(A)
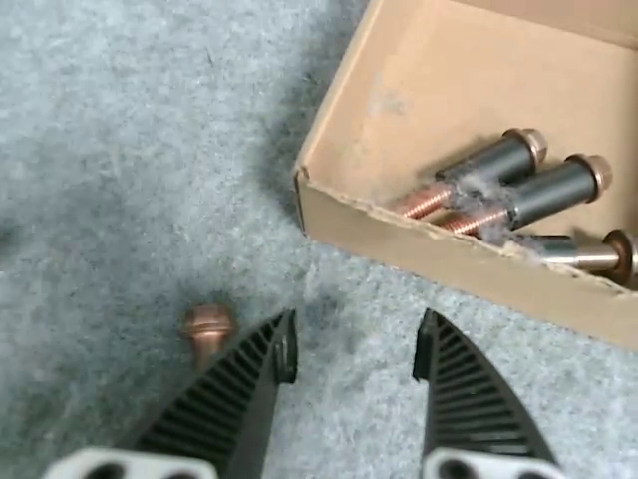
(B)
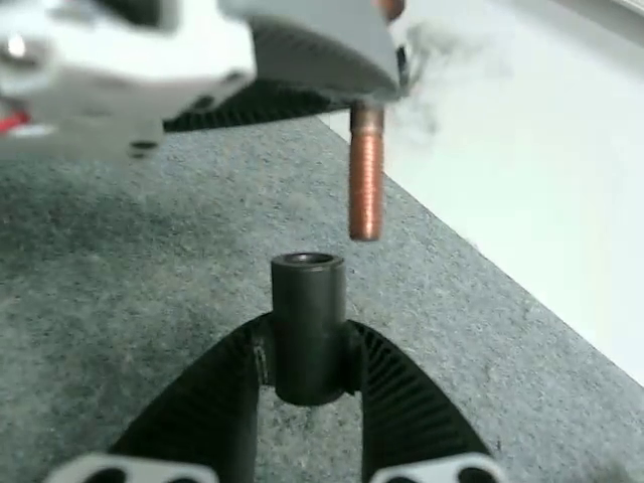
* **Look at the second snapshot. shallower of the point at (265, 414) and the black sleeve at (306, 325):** the black sleeve at (306, 325)
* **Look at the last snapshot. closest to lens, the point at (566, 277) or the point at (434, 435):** the point at (434, 435)
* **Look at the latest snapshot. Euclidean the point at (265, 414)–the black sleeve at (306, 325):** 13cm
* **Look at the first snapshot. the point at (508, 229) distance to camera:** 17cm
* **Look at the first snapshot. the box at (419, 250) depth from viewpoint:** 15cm
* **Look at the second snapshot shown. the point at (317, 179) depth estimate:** 43cm
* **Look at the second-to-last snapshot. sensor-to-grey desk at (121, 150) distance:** 19cm
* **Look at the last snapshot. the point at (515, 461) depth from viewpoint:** 26cm
